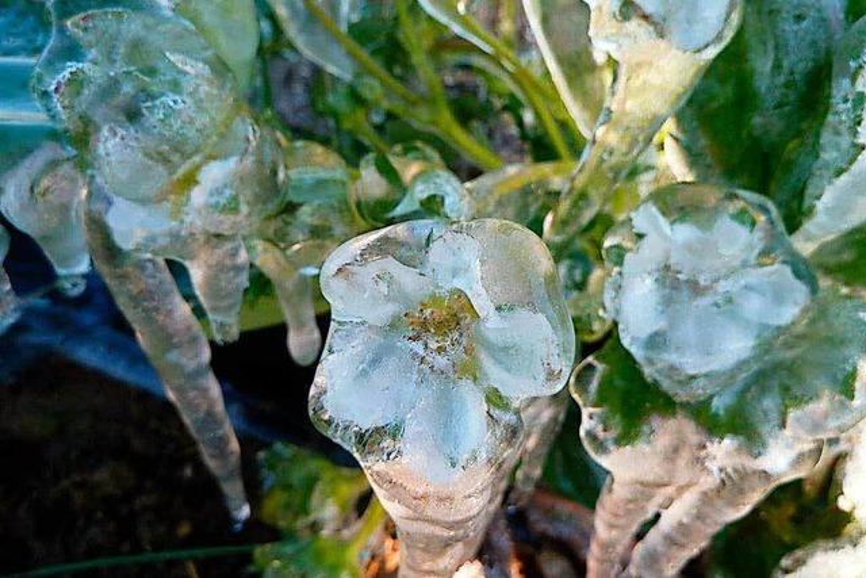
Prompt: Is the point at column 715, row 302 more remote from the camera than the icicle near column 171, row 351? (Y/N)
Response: N

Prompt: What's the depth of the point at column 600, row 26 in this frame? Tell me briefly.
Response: Approximately 165 millimetres.

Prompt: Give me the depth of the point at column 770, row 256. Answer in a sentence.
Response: I'd say 170 millimetres.

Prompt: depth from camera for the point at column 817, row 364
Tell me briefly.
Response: Maybe 176 millimetres.

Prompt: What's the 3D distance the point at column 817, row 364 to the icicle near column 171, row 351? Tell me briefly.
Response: ~78 millimetres

